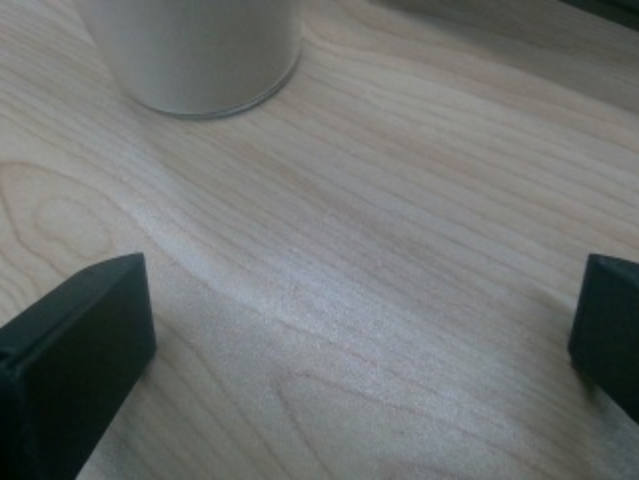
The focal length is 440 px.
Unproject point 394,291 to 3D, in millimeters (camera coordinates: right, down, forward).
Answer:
(16, 11, 93)

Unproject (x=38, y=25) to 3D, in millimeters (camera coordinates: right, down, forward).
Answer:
(-89, -68, 138)

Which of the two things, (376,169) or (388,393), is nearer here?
(388,393)

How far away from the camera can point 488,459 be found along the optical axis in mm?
78

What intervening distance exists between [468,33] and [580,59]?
0.109 feet

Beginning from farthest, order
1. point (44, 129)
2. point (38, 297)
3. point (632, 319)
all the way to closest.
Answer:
point (44, 129) → point (38, 297) → point (632, 319)

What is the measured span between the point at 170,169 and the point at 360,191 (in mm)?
48

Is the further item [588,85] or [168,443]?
[588,85]

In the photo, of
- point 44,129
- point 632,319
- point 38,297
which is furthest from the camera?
point 44,129

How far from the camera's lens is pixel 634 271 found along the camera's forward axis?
0.070 m

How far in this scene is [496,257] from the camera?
9.7 centimetres

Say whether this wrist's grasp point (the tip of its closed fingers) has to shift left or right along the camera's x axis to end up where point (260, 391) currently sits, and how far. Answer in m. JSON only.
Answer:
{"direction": "left", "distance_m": 0.021}

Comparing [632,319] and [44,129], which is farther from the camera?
[44,129]

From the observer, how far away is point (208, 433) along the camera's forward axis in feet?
0.265

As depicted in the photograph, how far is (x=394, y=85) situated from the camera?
12.2 centimetres

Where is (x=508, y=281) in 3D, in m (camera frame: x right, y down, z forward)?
(0.041, 0.009, 0.094)

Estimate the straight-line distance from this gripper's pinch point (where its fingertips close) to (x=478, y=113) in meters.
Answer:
0.053

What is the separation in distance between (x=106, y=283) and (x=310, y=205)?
5.0 cm

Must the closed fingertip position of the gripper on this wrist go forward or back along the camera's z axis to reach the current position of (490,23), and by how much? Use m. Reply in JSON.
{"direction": "forward", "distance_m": 0.022}

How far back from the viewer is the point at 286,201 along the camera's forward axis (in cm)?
10.5

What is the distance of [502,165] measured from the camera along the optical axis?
4.29 inches

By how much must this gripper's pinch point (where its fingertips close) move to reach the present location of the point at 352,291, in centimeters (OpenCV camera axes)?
(-0.3, 0.4, -1.9)

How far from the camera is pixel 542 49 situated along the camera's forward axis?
0.423 ft

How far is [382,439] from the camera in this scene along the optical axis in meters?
0.080

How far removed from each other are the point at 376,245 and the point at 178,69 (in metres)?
0.062

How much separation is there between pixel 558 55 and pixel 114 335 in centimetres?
13.8

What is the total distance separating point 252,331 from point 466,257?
1.95 inches
